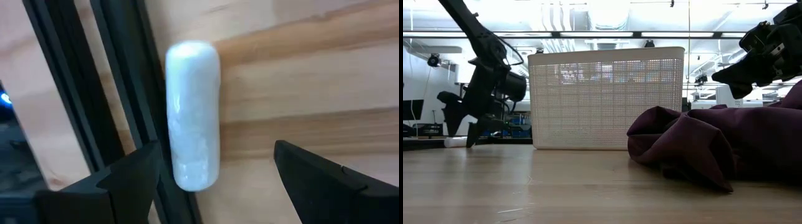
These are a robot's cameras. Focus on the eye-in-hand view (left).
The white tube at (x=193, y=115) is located 2.3 cm from the end effector's fingertips.
